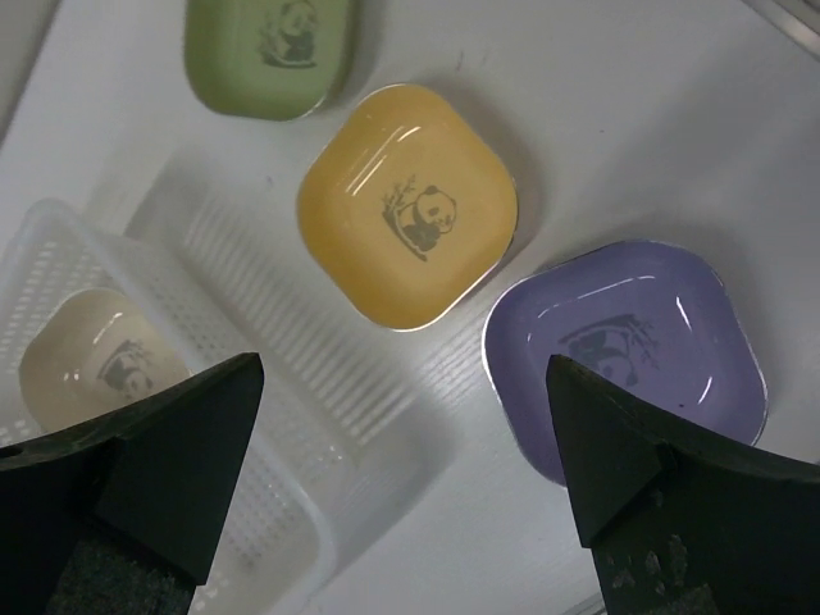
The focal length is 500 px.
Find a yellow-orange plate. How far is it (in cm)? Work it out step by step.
Position in the image: (408, 204)
Edges: (331, 275), (478, 137)
Apparent size = √((478 − 331)² + (275 − 137)²) = 202 px
Real size ≈ 14.1 cm
Depth = focal length × real size / apparent size = 500 × 14.1 / 202 = 34.9 cm
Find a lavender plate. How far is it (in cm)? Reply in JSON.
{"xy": [638, 310], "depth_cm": 31.7}
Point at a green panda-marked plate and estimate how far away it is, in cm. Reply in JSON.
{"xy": [263, 58], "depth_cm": 39.7}
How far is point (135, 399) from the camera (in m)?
0.46
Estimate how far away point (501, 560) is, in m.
0.38
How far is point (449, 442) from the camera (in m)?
0.38
